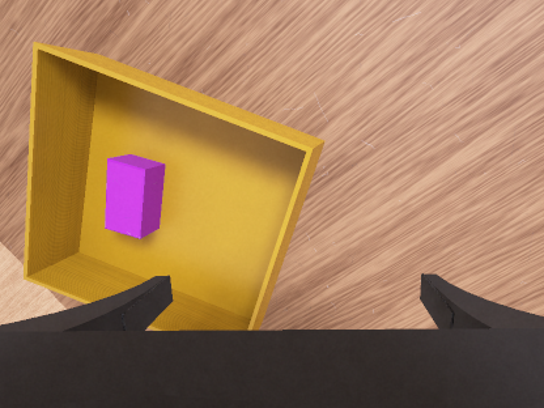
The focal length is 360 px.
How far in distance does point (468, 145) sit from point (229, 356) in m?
0.23

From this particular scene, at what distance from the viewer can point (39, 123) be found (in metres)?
0.26

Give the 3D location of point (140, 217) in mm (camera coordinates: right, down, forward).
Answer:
(-92, 12, 276)

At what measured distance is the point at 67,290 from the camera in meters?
0.28

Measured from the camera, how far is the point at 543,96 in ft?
0.70

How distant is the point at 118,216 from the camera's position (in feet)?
0.92

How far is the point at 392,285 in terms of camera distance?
0.878 ft

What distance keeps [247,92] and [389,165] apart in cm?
11.0

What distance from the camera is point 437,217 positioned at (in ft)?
0.81

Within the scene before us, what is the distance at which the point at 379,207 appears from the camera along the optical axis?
10.09 inches

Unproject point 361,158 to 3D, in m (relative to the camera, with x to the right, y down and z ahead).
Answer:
(0.064, -0.031, 0.252)

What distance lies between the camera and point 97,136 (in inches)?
11.82
